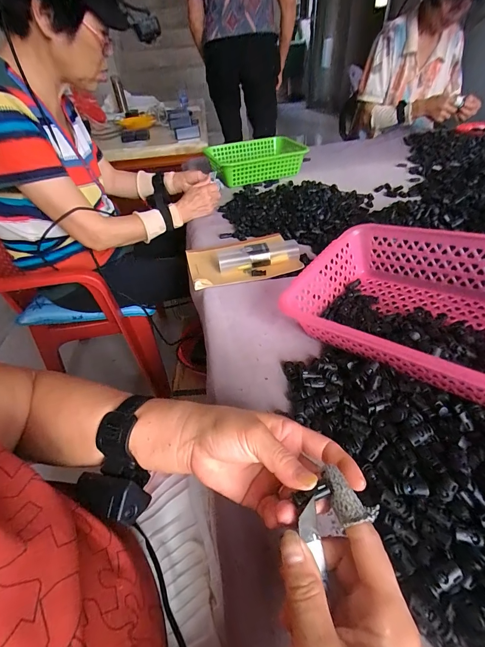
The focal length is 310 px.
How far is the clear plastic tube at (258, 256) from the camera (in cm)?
60.0
